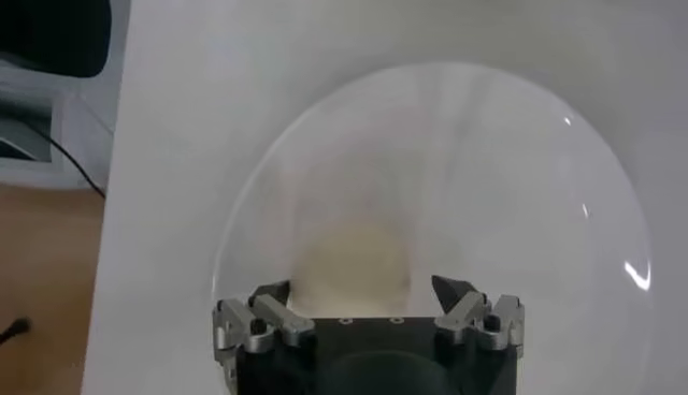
The white plate at [484, 161] sits 9.9 inches from the camera.
The surface at [362, 184] sits 9.4 inches from the camera.
The surface at [627, 61] sits 11.2 inches from the camera.
The surface at [114, 260] sits 8.7 inches from the camera.
The surface at [77, 111] sits 26.2 inches from the camera.
The surface at [10, 171] sits 26.2 inches from the camera.
